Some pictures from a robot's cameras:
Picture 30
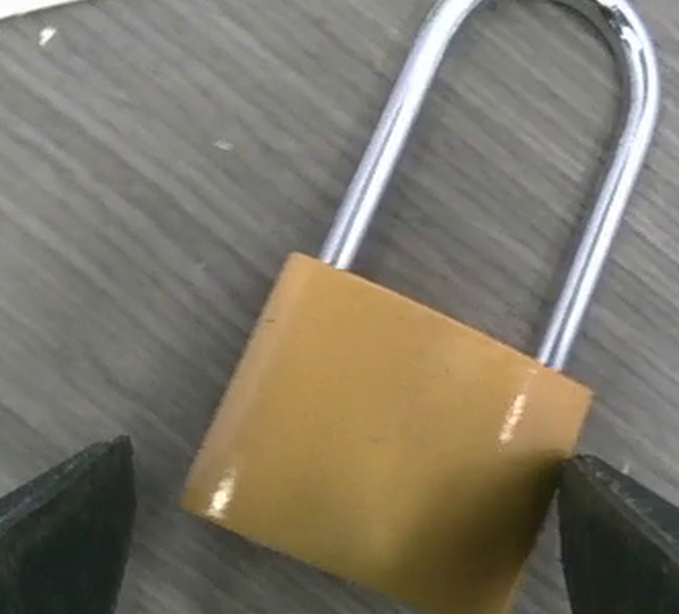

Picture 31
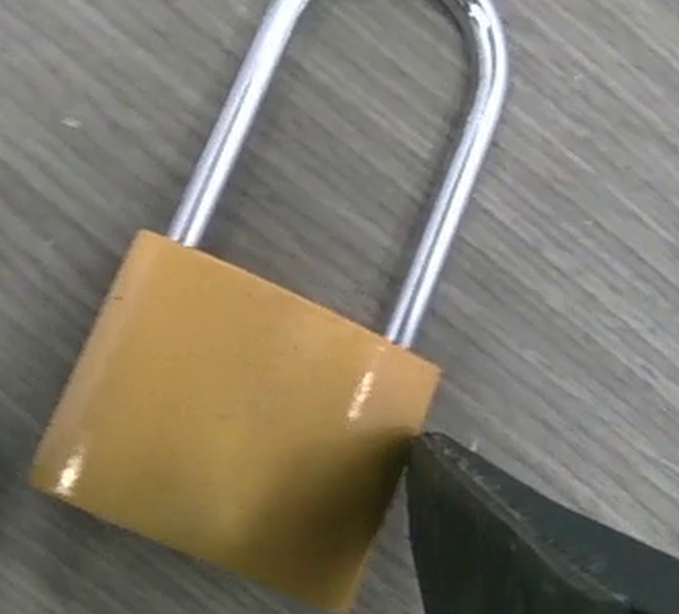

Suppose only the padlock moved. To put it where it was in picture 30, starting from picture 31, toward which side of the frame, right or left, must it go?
right

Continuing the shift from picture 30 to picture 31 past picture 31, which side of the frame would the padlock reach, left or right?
left

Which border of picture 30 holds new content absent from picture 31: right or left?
left

